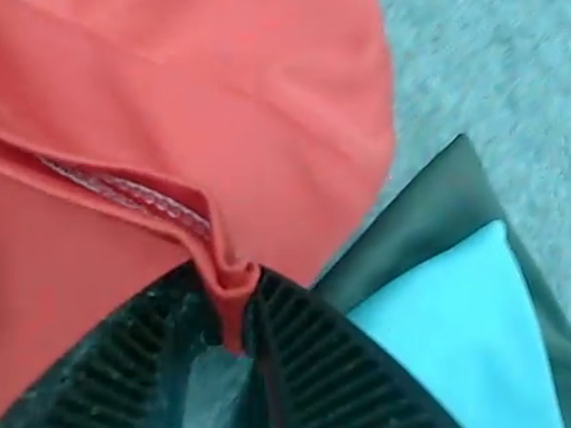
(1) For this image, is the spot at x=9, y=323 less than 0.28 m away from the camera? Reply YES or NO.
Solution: YES
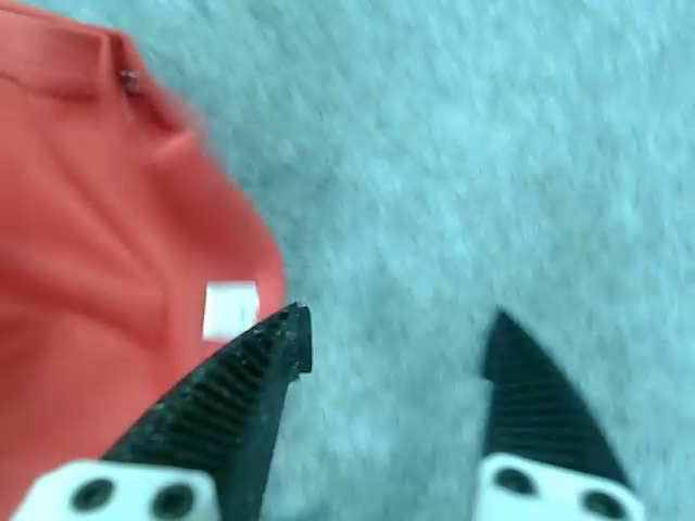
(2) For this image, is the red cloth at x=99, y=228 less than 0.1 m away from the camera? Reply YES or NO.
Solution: NO
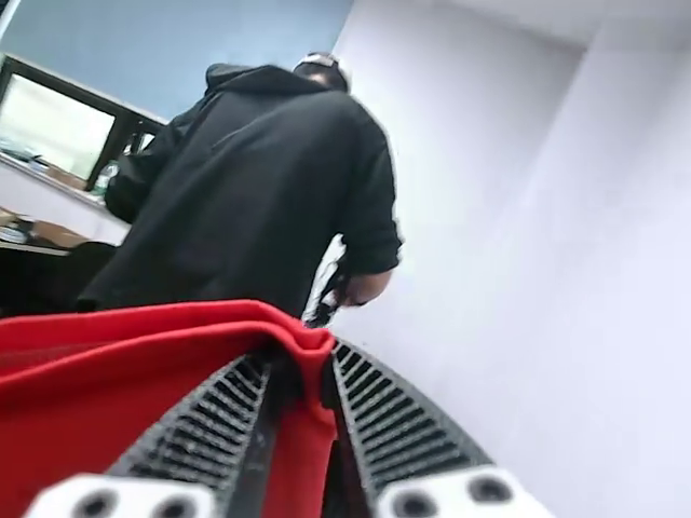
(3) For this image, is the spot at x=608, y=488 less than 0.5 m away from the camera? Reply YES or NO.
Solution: NO
